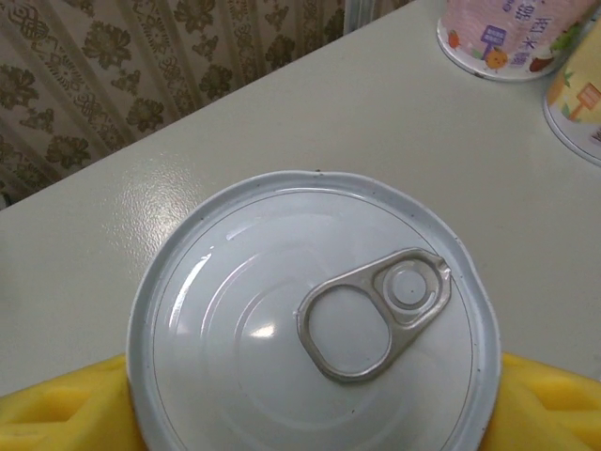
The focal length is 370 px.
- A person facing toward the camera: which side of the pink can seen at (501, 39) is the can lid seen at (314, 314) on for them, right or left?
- right
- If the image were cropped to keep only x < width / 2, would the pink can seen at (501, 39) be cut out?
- yes
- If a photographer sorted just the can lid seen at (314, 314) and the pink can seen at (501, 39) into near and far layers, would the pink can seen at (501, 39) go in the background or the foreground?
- the background
